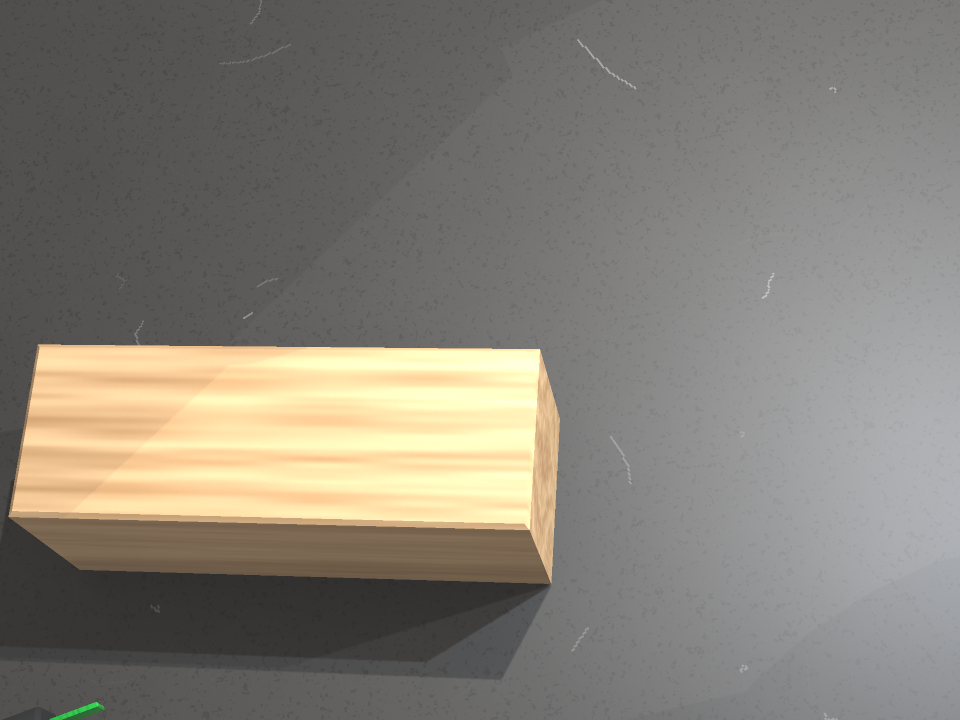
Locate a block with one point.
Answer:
(292, 461)

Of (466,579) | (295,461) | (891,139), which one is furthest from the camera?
(891,139)

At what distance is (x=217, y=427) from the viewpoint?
0.517 metres

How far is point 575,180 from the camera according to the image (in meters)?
0.602

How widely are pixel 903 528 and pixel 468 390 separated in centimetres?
14.5

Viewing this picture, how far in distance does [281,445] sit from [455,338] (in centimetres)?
9.5

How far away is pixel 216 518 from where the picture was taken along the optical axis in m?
0.507

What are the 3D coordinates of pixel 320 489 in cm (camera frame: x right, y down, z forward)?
(-4.6, 3.7, 50.5)

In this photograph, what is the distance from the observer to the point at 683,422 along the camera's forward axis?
564 mm

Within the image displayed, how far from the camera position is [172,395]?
523 mm

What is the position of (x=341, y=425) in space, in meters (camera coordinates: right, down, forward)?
(-0.040, 0.019, 0.512)

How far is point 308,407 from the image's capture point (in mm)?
515

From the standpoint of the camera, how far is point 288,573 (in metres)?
0.559

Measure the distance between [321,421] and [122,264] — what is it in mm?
139

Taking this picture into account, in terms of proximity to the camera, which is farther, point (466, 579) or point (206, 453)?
point (466, 579)

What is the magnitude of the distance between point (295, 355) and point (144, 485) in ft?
0.192

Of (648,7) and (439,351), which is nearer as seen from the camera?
(439,351)

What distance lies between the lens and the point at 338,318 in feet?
1.952
